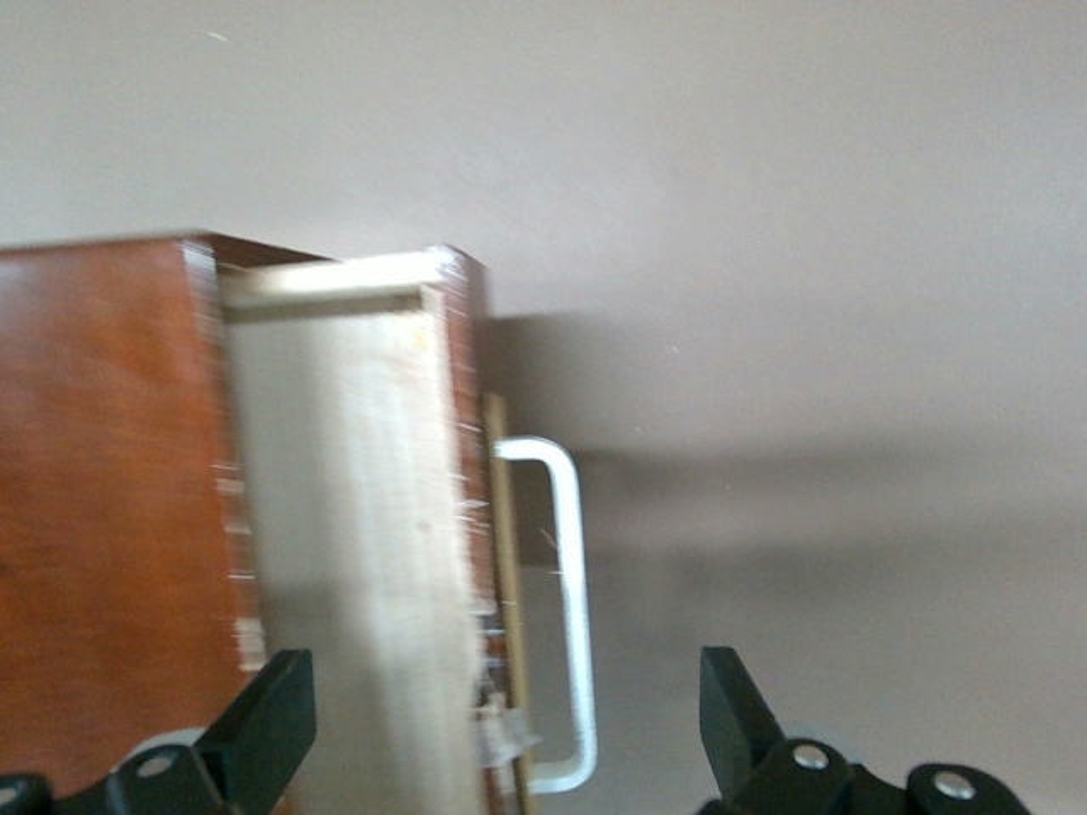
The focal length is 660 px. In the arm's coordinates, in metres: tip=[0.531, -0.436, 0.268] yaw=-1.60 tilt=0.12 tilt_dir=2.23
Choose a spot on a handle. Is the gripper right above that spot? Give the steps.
Handle: at (552, 776)
Spot straight below the gripper: (572, 441)
Gap right in the picture ≈ -0.003 m
Gap up in the picture ≈ -0.131 m
Picture right, in the arm's axes = (cos(yaw), sin(yaw)) = (cos(-1.60), sin(-1.60)) = (-0.029, -1.000)
Picture up, in the arm's axes = (-sin(yaw), cos(yaw)) = (1.000, -0.029)
Move = gap right × picture right + gap up × picture up = -0.003 × (-0.029, -1.000) + (-0.131) × (1.000, -0.029) = (-0.131, 0.007) m
Target = tip + move = (0.531, -0.436) + (-0.131, 0.007) = (0.400, -0.429) m
Length of the move = √((-0.131)² + 0.007²) = 0.131 m
Lined up (within 0.02 m)? 0.131 ≥ 0.02, so no
